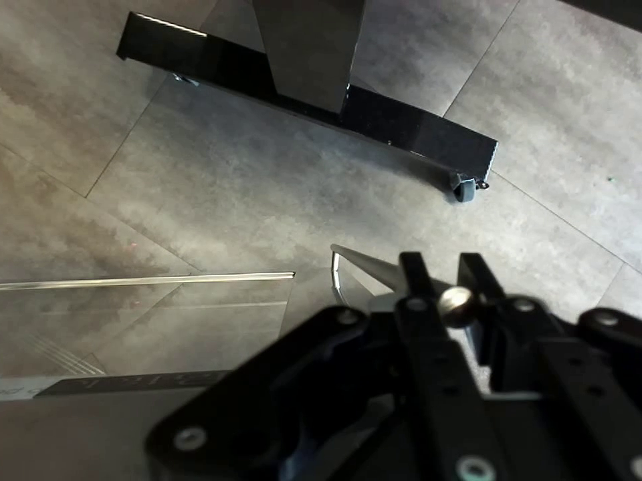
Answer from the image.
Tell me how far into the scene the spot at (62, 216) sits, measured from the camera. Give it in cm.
Depth: 90.3 centimeters.
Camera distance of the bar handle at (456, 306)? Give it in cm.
Depth: 14.5 centimeters.
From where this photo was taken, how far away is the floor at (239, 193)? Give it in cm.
Roughly 90.9 centimeters from the viewpoint.
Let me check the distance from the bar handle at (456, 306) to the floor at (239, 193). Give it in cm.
Close to 79.4 centimeters.
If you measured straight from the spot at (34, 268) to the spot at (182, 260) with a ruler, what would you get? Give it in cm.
It comes to 25.7 centimeters.
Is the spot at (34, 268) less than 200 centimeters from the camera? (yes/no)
yes
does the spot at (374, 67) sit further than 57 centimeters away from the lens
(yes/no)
yes
